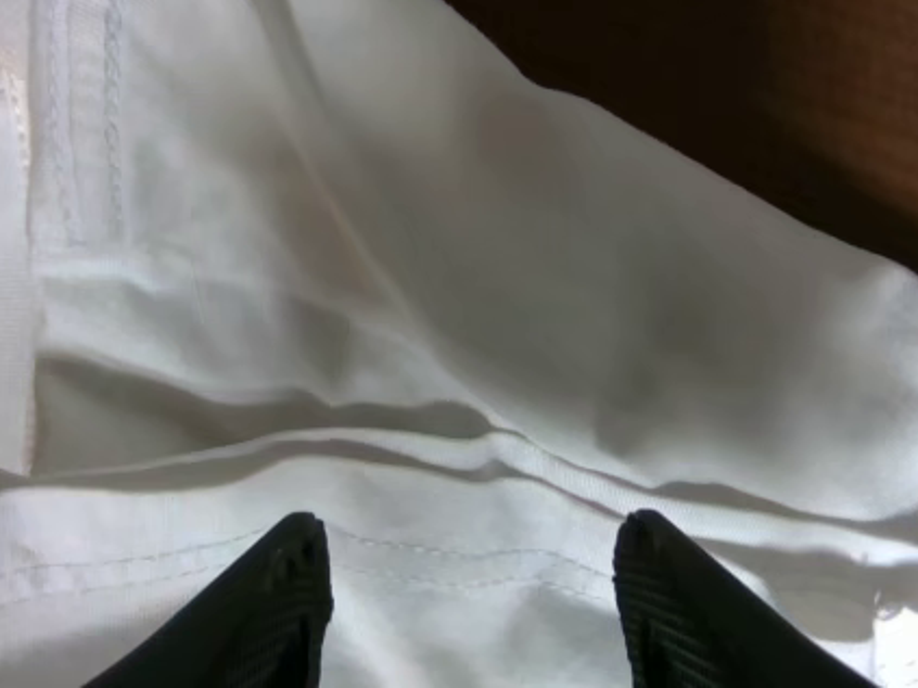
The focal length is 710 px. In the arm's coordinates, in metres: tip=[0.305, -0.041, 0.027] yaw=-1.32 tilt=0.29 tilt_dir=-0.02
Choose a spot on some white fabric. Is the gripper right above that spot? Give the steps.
White fabric: at (374, 298)
Where the gripper would land: (455, 453)
Gap right in the image ≈ -0.014 m
Gap up in the image ≈ 0.028 m
Image right, in the arm's axes = (cos(yaw), sin(yaw)) = (cos(-1.32), sin(-1.32)) = (0.248, -0.969)
Image up, in the arm's axes = (-sin(yaw), cos(yaw)) = (0.969, 0.248)
Move = gap right × image right + gap up × image up = -0.014 × (0.248, -0.969) + 0.028 × (0.969, 0.248) = (0.024, 0.021) m
Target = tip + move = (0.305, -0.041) + (0.024, 0.021) = (0.329, -0.020) m
Distance to move = √(0.024² + 0.021²) = 0.032 m
Lined up (within 0.02 m)? 0.032 ≥ 0.02, so no
